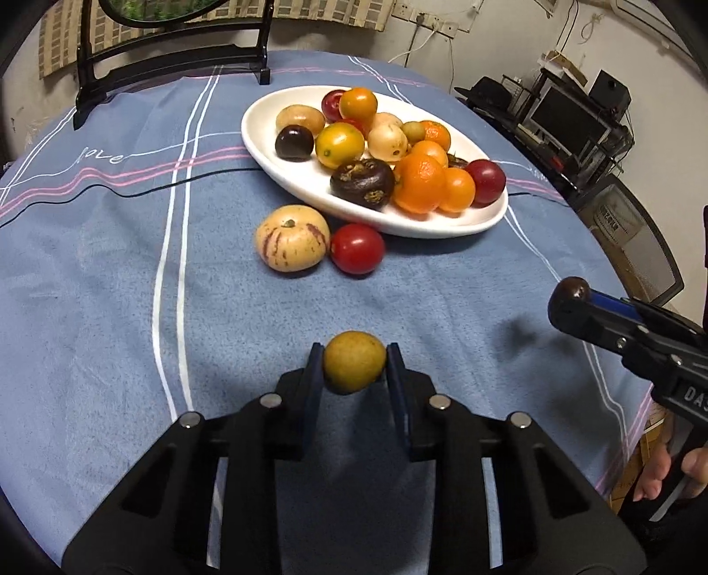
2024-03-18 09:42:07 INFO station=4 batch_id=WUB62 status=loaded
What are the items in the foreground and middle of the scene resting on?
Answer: A table with a cloth
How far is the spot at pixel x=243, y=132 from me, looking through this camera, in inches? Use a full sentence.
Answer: The spot at pixel x=243, y=132 appears at a camera distance of 6.6 in.
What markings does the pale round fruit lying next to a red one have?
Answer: It has dark purple streaks on its cream-coloured skin.
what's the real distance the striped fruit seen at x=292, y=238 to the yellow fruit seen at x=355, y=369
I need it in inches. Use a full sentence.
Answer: From the striped fruit seen at x=292, y=238 to the yellow fruit seen at x=355, y=369 it is 2.8 in.
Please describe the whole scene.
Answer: A black gripper holds a small yellowish ball-shaped item above a cloth-covered table, with a white dish of colourful fruit further back. Another black gripper comes in from the right, holding something dark. Behind the table are a monitor, a speaker and a chair against a pale wall.
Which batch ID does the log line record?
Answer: WUB62
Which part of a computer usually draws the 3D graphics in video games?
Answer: The graphics card (GPU)
